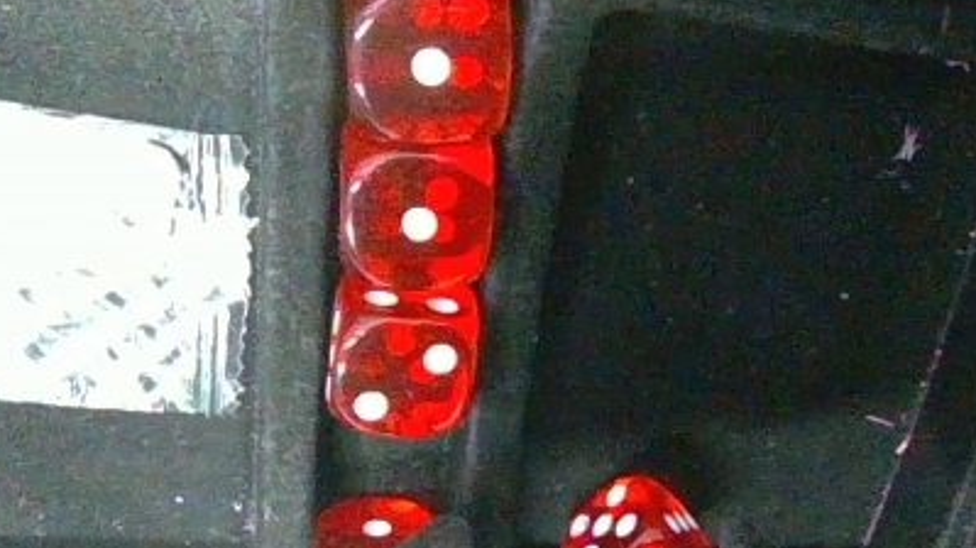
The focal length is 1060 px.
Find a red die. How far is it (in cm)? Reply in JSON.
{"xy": [421, 3], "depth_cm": 11.1}
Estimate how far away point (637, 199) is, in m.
0.14
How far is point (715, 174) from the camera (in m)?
0.15
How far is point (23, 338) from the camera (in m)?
0.14
